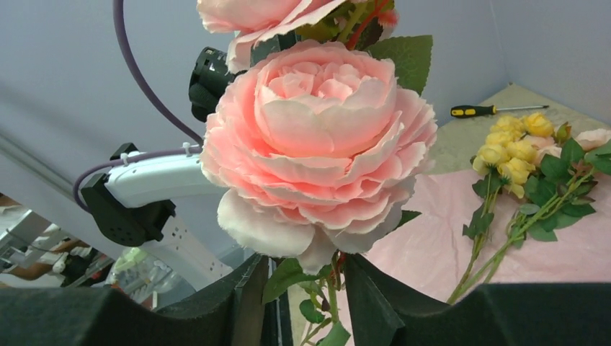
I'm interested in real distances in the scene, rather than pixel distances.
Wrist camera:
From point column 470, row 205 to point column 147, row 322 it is 25.5 inches.
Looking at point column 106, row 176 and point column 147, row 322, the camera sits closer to point column 147, row 322.
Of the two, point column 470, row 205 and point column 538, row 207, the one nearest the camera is point column 538, row 207.
